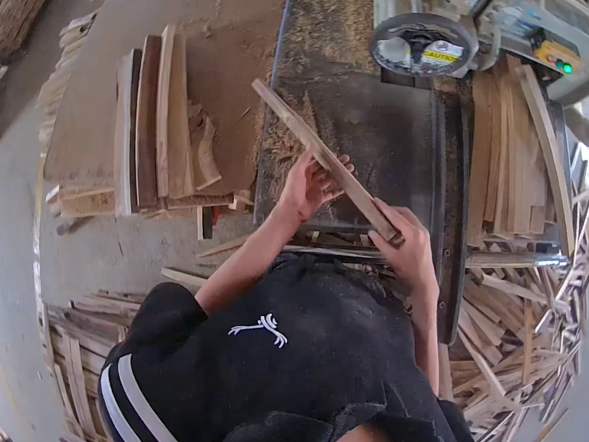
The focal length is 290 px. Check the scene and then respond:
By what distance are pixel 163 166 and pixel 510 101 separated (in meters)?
0.854

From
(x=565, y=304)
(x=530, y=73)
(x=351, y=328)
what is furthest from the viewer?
(x=565, y=304)

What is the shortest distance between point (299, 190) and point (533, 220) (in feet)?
1.833

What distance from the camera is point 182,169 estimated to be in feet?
2.064

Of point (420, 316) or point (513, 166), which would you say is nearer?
point (420, 316)

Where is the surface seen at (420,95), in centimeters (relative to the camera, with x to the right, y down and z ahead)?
(30.3, -30.8, 62.3)

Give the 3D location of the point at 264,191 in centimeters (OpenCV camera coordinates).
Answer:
(-6.6, -6.3, 64.6)

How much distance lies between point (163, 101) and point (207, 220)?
756 mm

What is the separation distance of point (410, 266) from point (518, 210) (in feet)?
1.123

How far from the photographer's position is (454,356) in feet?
3.307

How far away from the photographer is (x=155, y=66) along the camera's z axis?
2.074ft

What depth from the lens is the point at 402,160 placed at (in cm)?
62.4

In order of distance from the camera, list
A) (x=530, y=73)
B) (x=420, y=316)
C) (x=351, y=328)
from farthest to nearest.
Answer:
(x=530, y=73) → (x=420, y=316) → (x=351, y=328)

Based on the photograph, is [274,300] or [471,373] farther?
[471,373]

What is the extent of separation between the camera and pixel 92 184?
2.267ft

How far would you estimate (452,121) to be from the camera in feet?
1.944

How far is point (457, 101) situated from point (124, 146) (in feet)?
2.710

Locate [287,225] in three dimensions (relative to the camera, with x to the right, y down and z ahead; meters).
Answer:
(-0.012, 0.007, 0.482)

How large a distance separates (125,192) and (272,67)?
0.469 m

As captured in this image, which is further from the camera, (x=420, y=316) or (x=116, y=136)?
(x=116, y=136)

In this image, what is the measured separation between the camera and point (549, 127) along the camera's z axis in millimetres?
487

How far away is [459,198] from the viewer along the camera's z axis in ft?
1.940

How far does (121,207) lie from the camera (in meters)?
0.627
